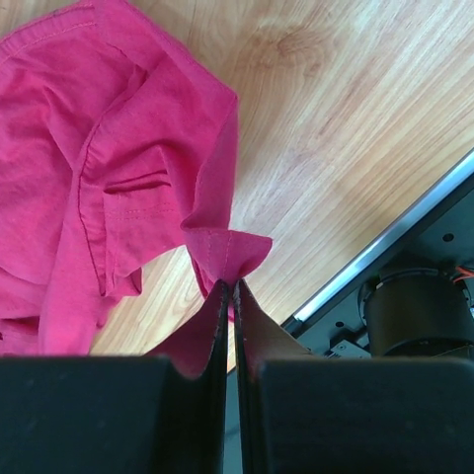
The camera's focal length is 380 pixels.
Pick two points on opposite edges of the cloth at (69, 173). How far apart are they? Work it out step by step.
Real size ≈ 21.4 cm
Edge pixels: (33, 21), (105, 322)
Apparent size = √((105 - 33)² + (322 - 21)²) = 309 px
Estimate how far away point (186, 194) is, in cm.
23.1
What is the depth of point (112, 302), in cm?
29.8
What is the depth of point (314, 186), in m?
0.23
